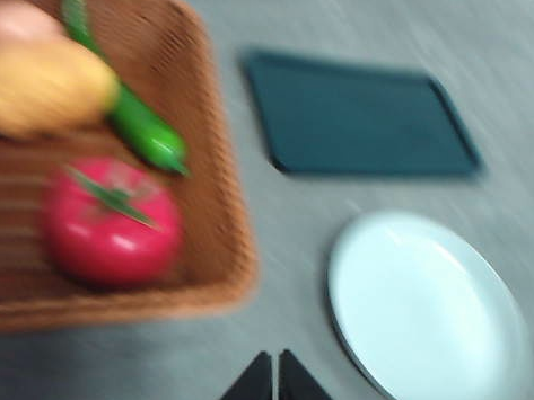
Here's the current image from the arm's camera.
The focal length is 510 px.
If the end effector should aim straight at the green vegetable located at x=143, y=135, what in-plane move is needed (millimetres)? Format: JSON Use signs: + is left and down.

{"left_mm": 97, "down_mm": -13}

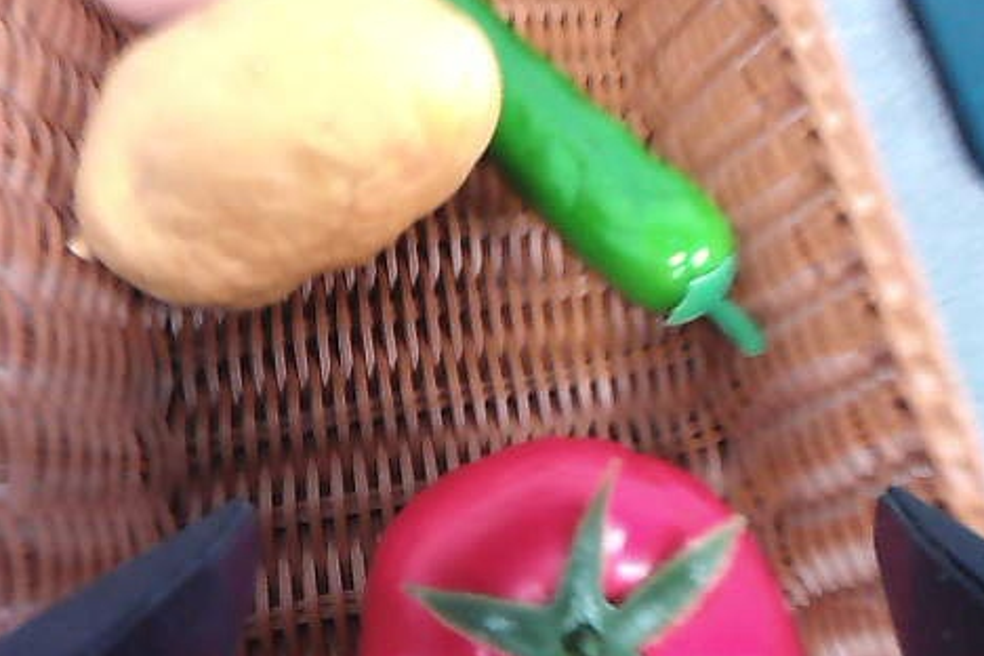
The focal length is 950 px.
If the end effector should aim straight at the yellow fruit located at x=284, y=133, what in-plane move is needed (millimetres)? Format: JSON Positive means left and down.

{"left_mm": 58, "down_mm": -34}

